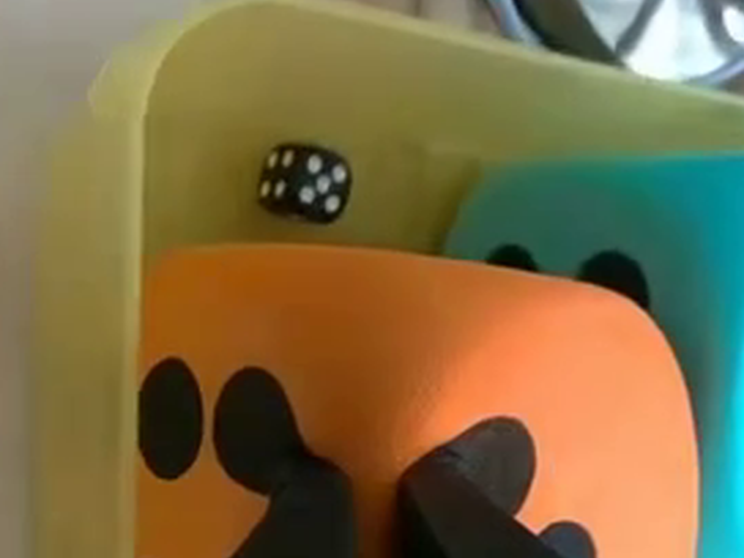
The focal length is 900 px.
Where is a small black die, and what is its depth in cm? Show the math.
Location: (304, 176)
Edges: (264, 171), (349, 193)
Apparent span = sqrt((349 - 264)^2 + (193 - 171)^2) = 88 px
Actual span ≈ 1.7 cm
Distance = focal length * actual span / apparent span = 900 * 1.7 / 88 = 17.4 cm
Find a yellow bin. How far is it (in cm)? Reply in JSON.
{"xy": [439, 102], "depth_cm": 16.9}
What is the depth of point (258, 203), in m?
0.179
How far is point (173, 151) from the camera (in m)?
0.170
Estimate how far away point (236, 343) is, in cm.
11.3
